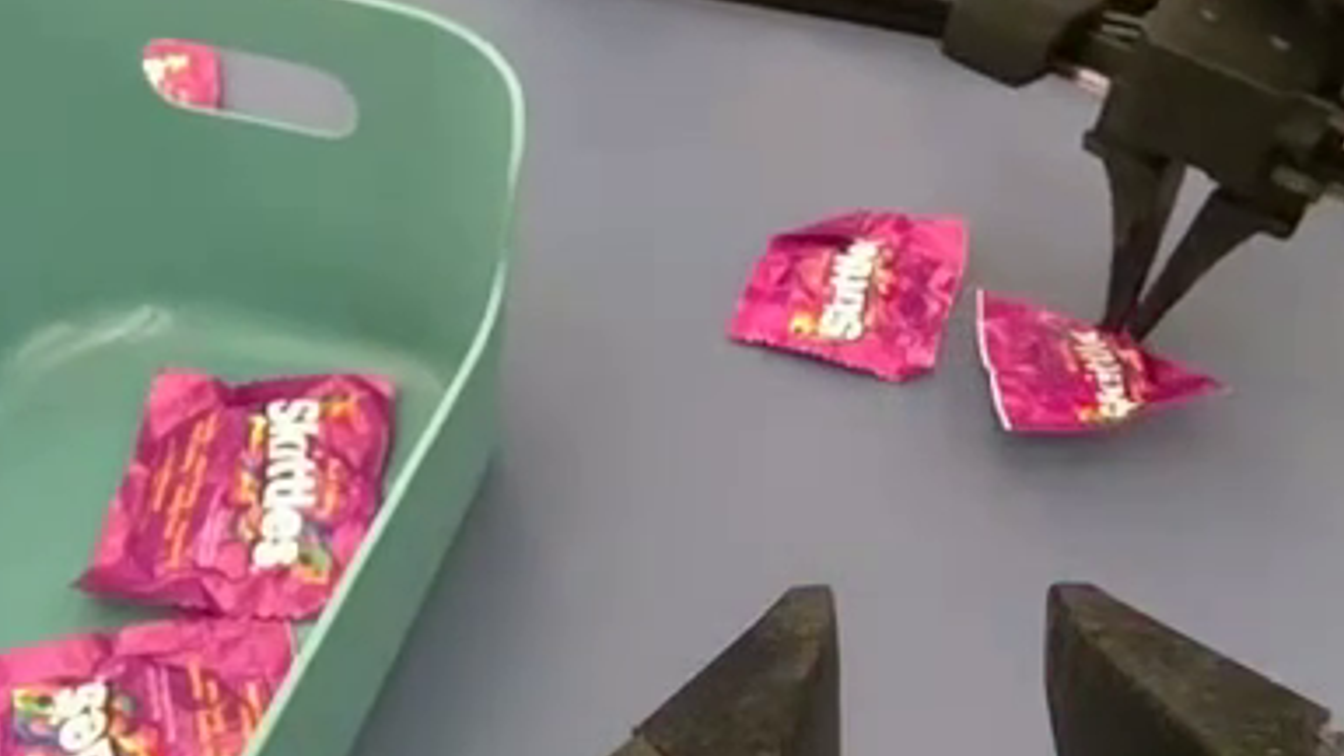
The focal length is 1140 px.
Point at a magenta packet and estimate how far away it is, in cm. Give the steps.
Position in the image: (859, 281)
Opposite edges: (761, 258), (951, 307)
Apparent span = √((951 - 761)² + (307 - 258)²) = 196 px
Real span ≈ 7.3 cm
Depth = focal length × real span / apparent span = 1140 × 7.3 / 196 = 42.5 cm
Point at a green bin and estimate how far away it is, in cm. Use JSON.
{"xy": [1, 236], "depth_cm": 33.1}
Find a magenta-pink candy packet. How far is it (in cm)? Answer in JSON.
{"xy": [1076, 376], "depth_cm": 38.5}
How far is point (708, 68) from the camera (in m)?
0.509
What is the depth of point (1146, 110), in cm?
32.8
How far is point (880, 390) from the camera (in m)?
0.391
